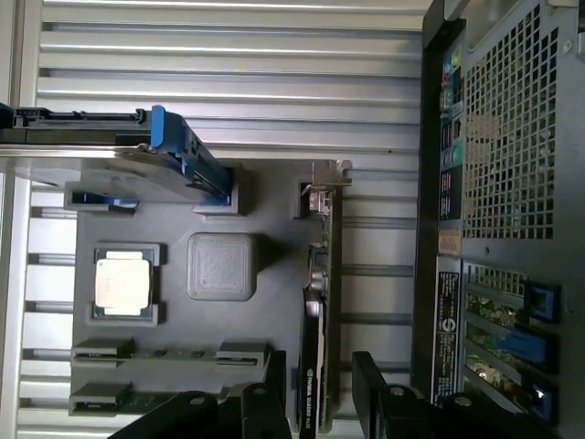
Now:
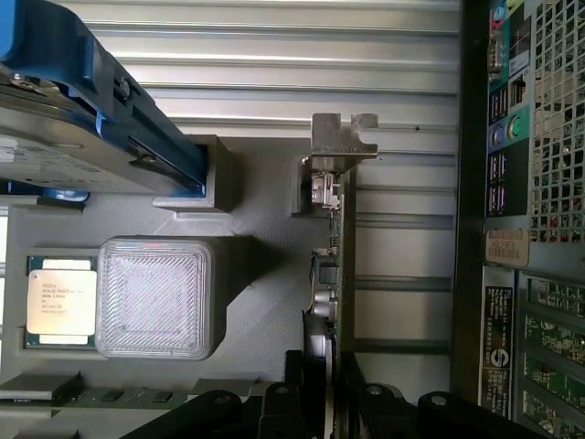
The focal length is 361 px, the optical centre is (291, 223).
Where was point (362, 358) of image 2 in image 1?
[347, 327]
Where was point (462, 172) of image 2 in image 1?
[422, 186]
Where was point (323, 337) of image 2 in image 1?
[317, 302]
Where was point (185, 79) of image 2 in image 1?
[211, 113]
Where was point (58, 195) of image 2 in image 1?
[115, 202]
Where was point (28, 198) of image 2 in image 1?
[102, 206]
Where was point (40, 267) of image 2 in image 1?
[104, 257]
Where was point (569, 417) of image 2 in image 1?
[498, 367]
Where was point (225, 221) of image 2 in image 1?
[242, 223]
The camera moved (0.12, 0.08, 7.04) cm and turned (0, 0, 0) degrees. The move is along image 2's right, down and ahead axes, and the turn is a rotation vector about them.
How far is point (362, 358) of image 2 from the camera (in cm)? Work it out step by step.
Match in image 1: (347, 327)
Lens distortion: small
With the camera's turn undone = (347, 327) rotated by (0, 0, 0) degrees = (347, 327)
Shift in y = 327 − 358 = -31 px
Pixels from centre = 327 − 223 = 104 px
Depth = (focal length × move down − pixels from centre × move ahead) ÷ shift = (361 × 0.08 − 104 × 7.04) ÷ (-31) = (28.88 − 732.16) ÷ (-31) = -703.28 ÷ (-31) = 22.7 cm
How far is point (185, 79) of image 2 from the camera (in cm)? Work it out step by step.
Match in image 1: (211, 113)
Lens distortion: small
With the camera's turn undone = (211, 113) rotated by (0, 0, 0) degrees = (211, 113)
Shift in y = 113 − 79 = 34 px
Pixels from centre = 113 − 223 = -110 px
Depth = (focal length × move down − pixels from centre × move ahead) ÷ shift = (361 × 0.08 − (-110) × 7.04) ÷ 34 = (28.88 − (-774.4)) ÷ 34 = 803.28 ÷ 34 = 23.6 cm
